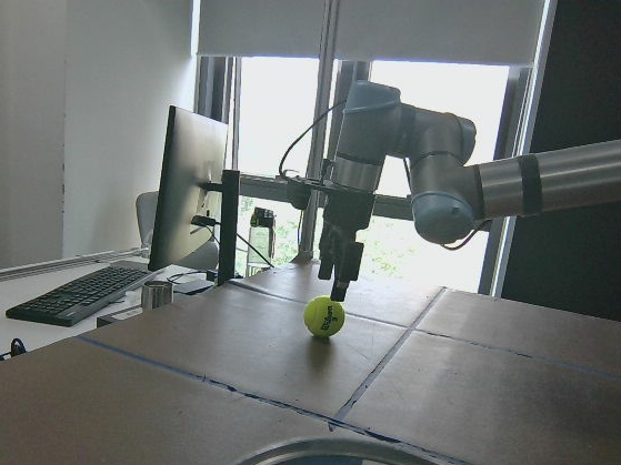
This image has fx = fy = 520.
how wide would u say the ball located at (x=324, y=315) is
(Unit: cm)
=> Looks like 6.2 cm.
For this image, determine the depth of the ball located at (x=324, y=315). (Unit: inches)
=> That's 32.3 in.
